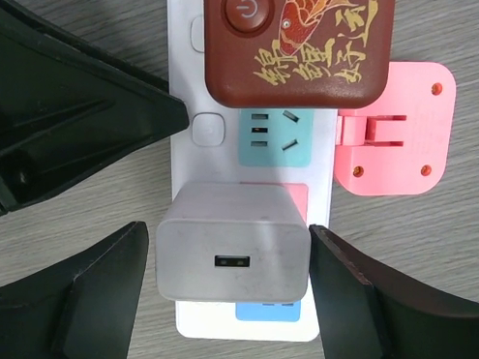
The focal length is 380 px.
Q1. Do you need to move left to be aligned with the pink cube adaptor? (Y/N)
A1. N

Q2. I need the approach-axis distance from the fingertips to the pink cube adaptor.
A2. That'd be 5.3 centimeters.

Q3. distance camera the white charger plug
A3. It's 13.0 centimeters away.

